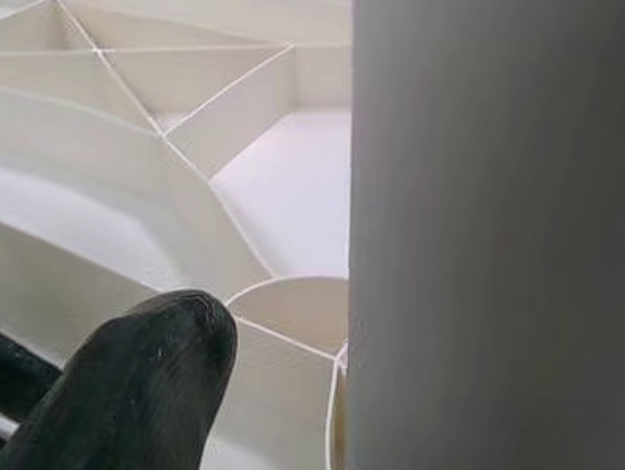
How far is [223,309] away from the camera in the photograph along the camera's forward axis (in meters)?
0.094

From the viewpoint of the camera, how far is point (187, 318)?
8.4 centimetres

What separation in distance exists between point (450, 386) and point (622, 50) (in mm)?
33

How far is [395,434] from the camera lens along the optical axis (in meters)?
0.067

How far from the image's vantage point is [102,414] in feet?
0.207

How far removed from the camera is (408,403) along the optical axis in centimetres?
6.3

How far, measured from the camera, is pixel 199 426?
0.079 meters

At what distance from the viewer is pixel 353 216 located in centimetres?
6.4

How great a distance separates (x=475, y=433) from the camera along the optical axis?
2.35 inches

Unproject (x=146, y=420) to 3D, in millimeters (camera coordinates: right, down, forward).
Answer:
(-17, 19, 66)

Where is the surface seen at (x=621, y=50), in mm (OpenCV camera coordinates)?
(26, -15, 51)

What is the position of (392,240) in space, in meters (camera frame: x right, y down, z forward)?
(0.008, 0.001, 0.059)

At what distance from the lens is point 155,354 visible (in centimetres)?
7.4
